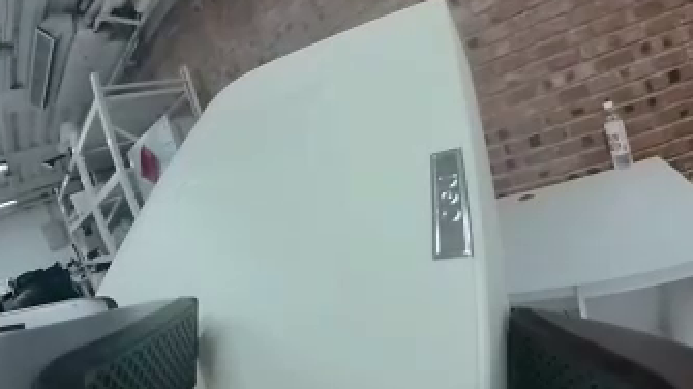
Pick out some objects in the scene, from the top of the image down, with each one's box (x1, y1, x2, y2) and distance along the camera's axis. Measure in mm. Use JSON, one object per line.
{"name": "white metal shelf rack", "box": [56, 68, 201, 263], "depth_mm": 2091}
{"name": "clear plastic bottle", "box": [604, 101, 633, 170], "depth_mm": 826}

